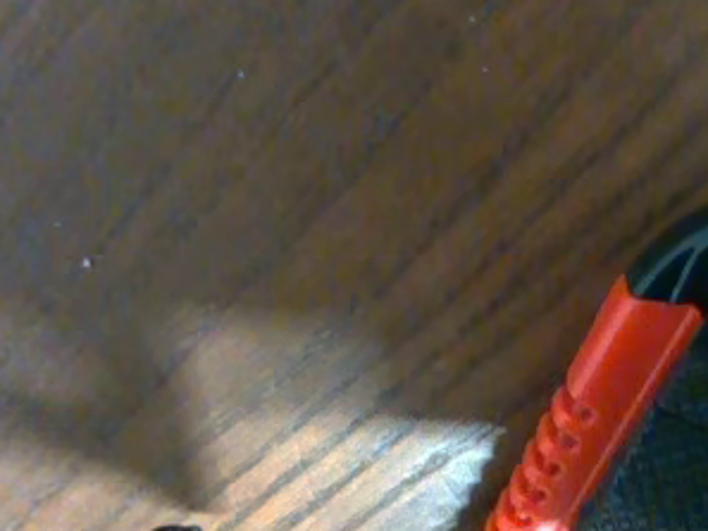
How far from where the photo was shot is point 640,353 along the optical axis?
0.080 metres

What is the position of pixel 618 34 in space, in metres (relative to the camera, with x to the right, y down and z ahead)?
(0.028, -0.025, 0.080)

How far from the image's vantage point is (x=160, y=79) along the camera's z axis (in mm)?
94

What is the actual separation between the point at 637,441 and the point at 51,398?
0.077 metres

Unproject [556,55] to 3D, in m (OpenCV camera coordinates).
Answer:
(0.022, -0.023, 0.082)

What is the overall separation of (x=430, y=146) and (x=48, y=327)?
5.5 cm

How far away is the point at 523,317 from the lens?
92mm

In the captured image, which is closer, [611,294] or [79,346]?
[611,294]

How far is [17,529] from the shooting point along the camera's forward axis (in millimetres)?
120

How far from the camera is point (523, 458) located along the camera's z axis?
3.83 inches

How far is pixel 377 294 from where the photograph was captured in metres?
0.095

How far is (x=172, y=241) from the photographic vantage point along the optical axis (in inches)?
3.92

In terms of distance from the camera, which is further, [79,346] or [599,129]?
[79,346]

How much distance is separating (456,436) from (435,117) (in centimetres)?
4.1

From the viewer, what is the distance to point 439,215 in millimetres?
90

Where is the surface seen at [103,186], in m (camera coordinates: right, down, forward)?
(-0.029, -0.009, 0.099)

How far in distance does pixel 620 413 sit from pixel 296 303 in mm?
41

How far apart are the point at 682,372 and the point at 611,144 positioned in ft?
0.087

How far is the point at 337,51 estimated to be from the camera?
88 millimetres

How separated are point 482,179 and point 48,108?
2.01 inches
